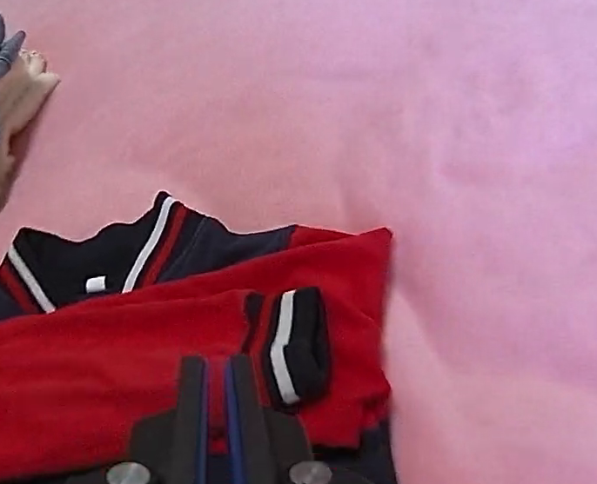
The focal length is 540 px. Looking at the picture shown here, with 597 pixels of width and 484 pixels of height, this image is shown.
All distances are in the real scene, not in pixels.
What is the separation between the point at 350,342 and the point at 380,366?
2.2 cm

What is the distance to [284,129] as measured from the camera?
0.388 meters

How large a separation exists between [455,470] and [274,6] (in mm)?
464

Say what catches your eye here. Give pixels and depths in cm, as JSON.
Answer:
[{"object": "striped cuff", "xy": [295, 348], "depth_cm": 24.3}]

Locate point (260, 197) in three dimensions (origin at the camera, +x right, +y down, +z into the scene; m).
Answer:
(-0.025, -0.029, 0.352)

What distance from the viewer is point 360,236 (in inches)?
11.72

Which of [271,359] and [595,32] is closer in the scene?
[271,359]

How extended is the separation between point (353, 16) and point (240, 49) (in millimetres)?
111

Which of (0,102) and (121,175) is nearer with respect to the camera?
(121,175)

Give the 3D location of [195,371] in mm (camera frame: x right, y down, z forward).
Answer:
(-21, 27, 109)

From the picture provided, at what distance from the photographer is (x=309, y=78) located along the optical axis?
1.367 feet

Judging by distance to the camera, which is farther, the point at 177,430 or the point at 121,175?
the point at 121,175

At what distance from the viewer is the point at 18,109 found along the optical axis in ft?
1.669

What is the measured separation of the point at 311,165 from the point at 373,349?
5.98 inches

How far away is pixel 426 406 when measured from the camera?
9.41 inches

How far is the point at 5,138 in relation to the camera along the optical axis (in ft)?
1.563

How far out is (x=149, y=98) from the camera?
468mm

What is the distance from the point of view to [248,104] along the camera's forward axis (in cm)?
41.8
